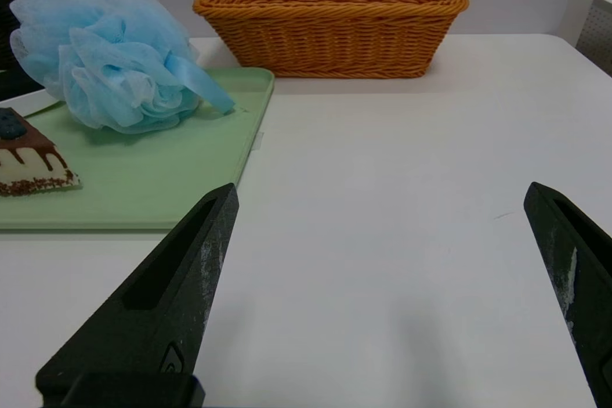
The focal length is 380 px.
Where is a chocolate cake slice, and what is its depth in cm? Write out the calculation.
Pixel: (21, 167)
Edges: (26, 121), (26, 194)
Size in the image = 194 - 121 = 73 px
Physical size ≈ 5.6 cm
Depth = focal length * physical size / size in the image = 380 * 5.6 / 73 = 29.2 cm
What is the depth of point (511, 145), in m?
0.334
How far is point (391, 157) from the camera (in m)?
0.322
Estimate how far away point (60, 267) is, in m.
0.238
